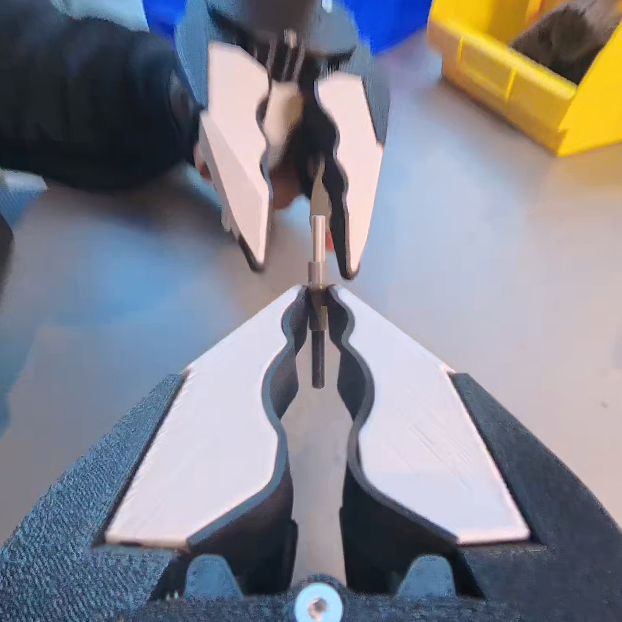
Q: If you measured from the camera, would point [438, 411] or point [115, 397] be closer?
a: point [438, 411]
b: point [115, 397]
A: a: point [438, 411]
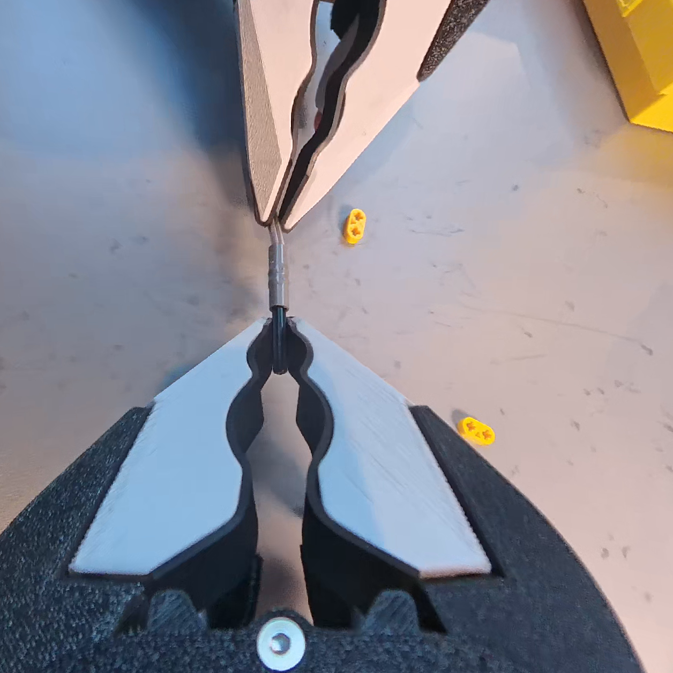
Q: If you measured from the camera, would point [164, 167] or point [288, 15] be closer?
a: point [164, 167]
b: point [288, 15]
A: b: point [288, 15]
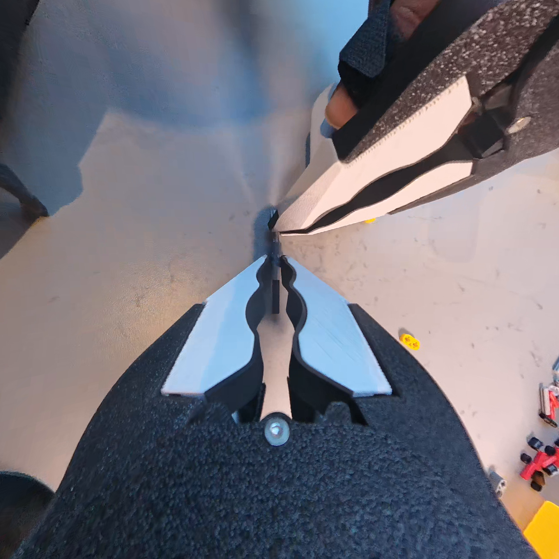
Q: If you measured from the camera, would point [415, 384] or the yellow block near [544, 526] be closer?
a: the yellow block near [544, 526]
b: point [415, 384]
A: b: point [415, 384]
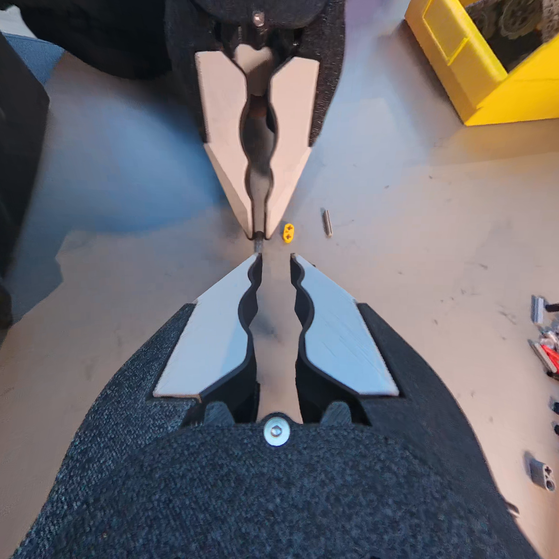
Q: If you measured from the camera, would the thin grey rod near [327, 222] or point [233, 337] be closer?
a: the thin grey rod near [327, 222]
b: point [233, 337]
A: b: point [233, 337]
